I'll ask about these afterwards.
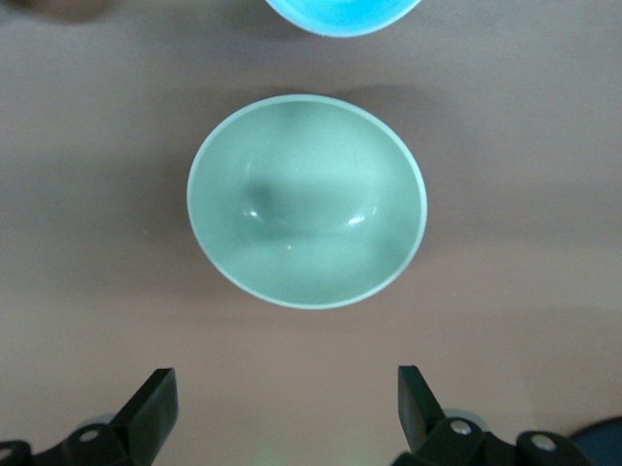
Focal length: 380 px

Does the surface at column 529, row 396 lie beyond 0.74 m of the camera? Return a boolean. False
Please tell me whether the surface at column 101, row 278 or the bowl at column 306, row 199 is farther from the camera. The surface at column 101, row 278.
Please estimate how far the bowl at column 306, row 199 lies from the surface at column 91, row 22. Around 0.167 m.
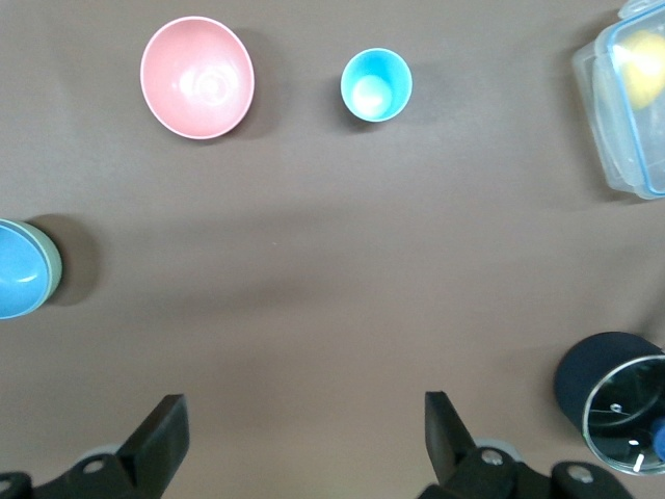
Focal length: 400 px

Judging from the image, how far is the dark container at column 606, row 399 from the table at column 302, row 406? Around 0.435 m.
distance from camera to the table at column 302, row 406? Around 0.614 m.
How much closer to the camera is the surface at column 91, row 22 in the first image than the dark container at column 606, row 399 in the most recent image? 0.337 m.
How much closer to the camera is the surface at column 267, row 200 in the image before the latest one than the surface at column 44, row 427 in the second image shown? 0.374 m.
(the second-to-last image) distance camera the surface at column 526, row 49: Around 0.209 m.
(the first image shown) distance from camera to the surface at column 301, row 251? Around 0.266 m.
